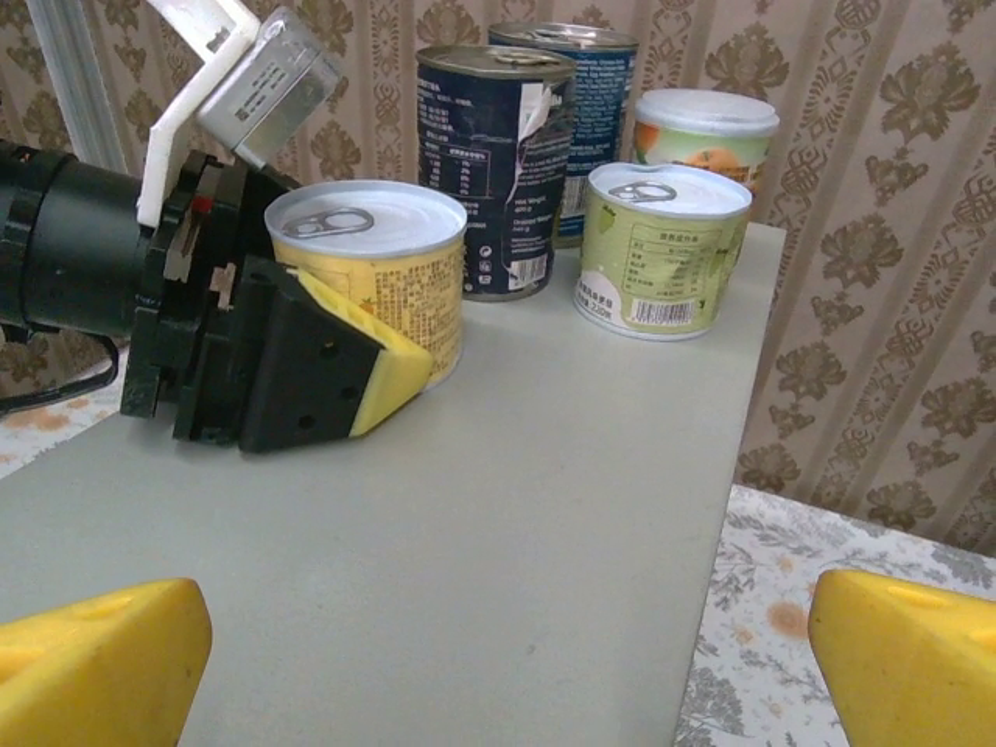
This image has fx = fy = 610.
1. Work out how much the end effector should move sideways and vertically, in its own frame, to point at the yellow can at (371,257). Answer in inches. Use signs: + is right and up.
(-1.7, 0.8)
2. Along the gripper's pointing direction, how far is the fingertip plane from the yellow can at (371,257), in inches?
5.1
